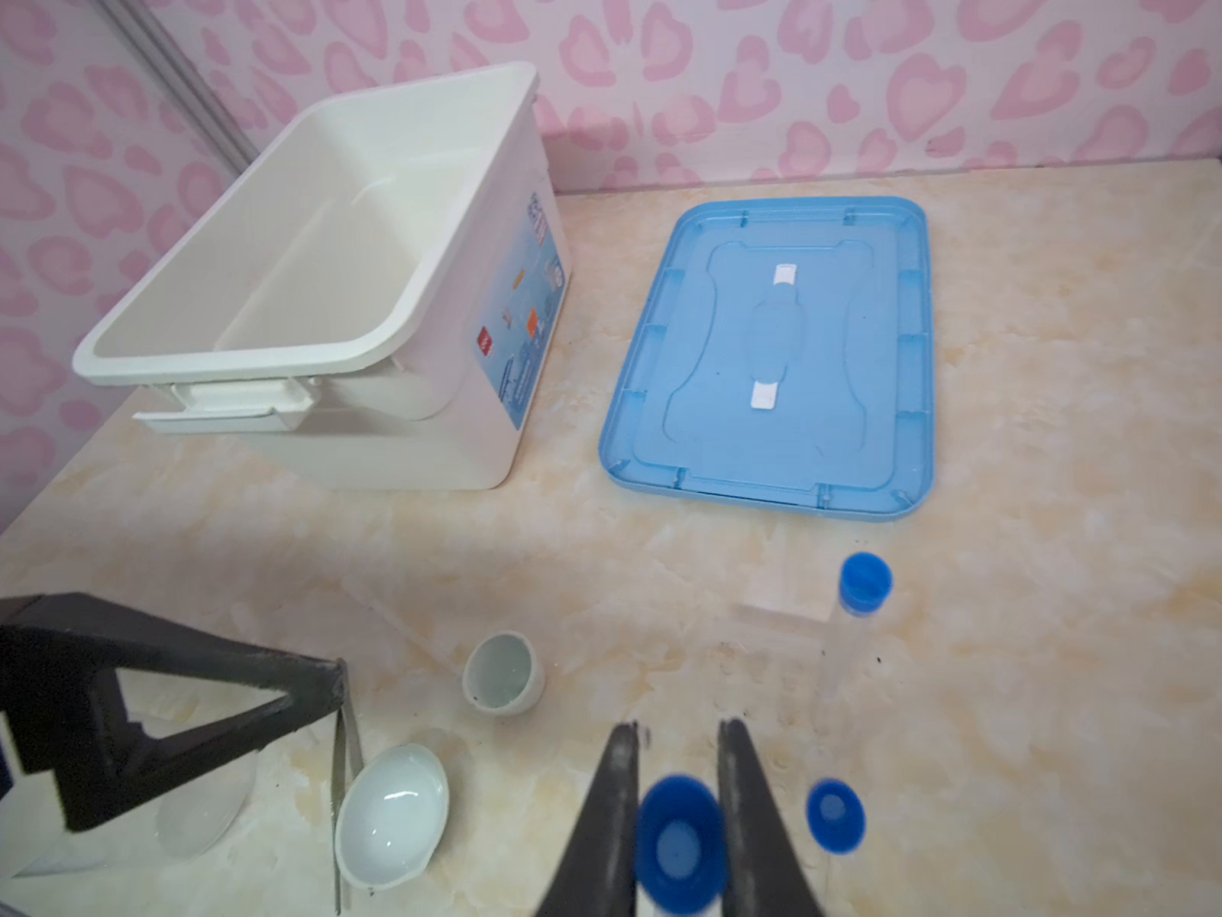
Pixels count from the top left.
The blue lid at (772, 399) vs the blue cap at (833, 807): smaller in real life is the blue cap.
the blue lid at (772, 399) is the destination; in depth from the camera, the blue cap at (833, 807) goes farther
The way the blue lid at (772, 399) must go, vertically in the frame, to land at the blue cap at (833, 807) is down.
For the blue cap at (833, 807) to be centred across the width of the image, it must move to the left.
